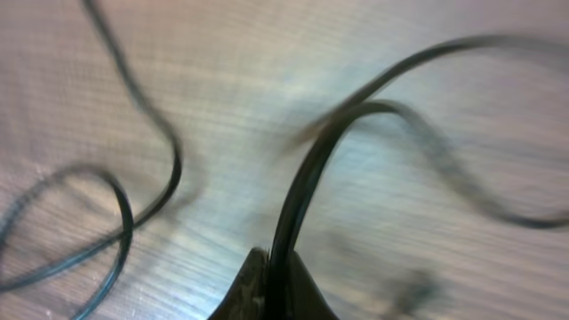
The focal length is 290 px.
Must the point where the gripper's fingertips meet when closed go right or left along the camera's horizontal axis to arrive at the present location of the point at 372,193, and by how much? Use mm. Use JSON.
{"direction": "right", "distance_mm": 52}

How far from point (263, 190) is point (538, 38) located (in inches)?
6.95

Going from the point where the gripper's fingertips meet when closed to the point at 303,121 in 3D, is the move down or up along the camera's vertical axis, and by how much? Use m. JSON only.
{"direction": "up", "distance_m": 0.056}

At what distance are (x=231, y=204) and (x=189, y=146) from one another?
0.042 metres

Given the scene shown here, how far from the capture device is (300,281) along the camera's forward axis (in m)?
0.071

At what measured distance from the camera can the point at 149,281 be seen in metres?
0.173

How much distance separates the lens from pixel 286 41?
16.7 cm

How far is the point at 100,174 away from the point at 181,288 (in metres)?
0.085

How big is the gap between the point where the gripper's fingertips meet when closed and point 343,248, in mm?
82

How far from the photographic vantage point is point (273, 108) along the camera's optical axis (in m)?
0.168

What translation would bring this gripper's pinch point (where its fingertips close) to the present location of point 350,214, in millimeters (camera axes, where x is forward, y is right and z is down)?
(71, 40, -2)

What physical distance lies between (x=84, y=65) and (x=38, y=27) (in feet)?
0.124

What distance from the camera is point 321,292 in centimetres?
16.7

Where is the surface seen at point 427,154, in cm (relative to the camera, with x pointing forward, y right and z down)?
(16.4, 8.3, -0.2)

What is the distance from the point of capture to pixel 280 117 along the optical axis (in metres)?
0.168

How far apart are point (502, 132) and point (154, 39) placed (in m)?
0.209

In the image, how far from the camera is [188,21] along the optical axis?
0.559 ft

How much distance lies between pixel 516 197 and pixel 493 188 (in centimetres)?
1.4

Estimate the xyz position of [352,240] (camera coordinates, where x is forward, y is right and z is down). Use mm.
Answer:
(166, 41, 47)

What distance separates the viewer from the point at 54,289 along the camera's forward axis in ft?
0.578

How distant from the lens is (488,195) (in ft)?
0.531

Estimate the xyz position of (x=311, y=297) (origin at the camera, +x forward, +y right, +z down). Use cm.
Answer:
(6.3, 0.7, 3.1)
